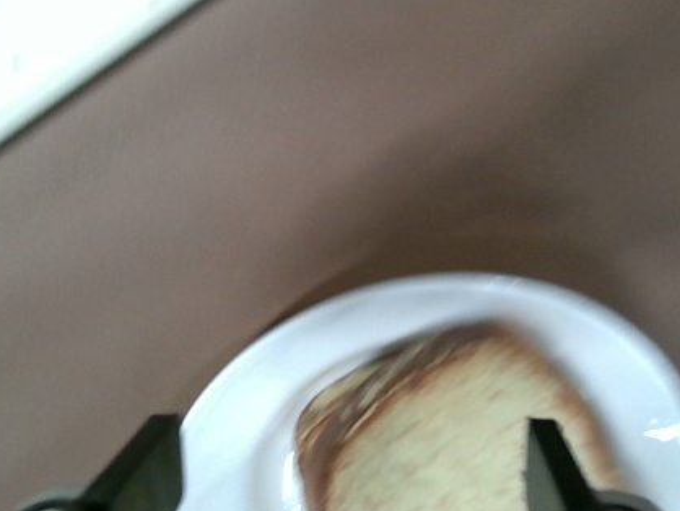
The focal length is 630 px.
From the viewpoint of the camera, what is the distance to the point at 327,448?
255 mm

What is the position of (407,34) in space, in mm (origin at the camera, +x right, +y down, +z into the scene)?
(25, -80, 224)

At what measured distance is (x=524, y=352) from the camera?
0.797ft

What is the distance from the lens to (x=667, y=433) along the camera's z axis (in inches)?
9.82

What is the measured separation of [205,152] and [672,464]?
228 millimetres

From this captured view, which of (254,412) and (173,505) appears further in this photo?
(254,412)

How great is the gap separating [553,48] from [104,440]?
25.2 cm

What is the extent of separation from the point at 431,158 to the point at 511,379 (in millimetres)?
91

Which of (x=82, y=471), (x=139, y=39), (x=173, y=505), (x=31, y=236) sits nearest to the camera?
(x=173, y=505)

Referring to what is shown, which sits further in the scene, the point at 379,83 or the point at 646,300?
the point at 646,300

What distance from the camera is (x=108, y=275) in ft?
0.863

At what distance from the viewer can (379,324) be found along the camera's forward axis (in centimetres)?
25.0

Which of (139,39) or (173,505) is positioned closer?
(173,505)

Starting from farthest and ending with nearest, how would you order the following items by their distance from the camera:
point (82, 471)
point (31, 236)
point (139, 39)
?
point (82, 471) > point (31, 236) > point (139, 39)

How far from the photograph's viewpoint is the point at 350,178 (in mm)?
246

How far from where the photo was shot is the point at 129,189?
0.816 ft

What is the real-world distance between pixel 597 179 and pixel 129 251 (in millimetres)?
190

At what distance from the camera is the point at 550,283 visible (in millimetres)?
264

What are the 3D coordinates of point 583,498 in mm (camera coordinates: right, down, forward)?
(45, 45, 115)

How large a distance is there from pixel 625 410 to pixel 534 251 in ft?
0.244

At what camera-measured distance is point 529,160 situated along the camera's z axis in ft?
0.794

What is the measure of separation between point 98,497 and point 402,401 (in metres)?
0.138

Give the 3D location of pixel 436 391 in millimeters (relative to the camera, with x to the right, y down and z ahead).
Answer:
(37, 52, 242)
